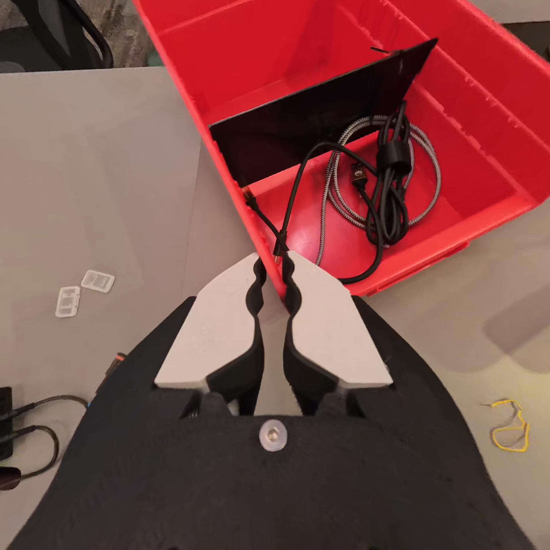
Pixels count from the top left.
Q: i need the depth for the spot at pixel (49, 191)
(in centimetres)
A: roughly 32.9cm
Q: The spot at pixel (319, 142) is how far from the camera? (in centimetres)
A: roughly 21.6cm
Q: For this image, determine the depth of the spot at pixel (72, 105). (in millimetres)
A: roughly 375mm
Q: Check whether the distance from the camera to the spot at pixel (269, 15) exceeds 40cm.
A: nope
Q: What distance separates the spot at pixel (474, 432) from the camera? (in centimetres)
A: roughly 17.6cm
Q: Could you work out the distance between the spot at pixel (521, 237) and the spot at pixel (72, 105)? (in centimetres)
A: roughly 63.2cm
